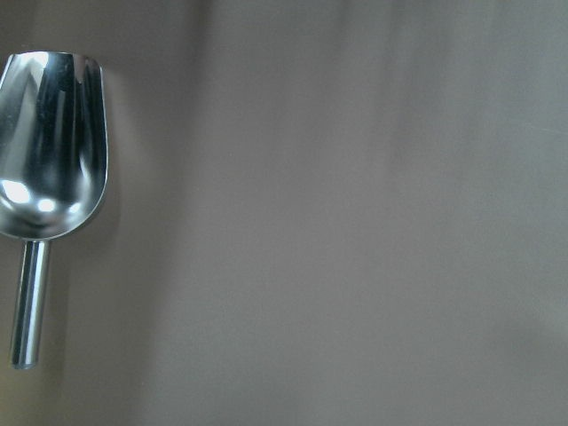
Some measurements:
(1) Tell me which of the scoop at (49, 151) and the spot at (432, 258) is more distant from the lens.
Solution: The spot at (432, 258)
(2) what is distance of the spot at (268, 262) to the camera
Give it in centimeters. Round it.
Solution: 35 cm
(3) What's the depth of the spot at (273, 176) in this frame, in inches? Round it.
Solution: 13 in
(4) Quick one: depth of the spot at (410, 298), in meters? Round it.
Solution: 0.36 m
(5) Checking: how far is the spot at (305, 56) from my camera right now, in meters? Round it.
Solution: 0.33 m
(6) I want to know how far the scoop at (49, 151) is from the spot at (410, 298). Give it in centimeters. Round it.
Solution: 31 cm
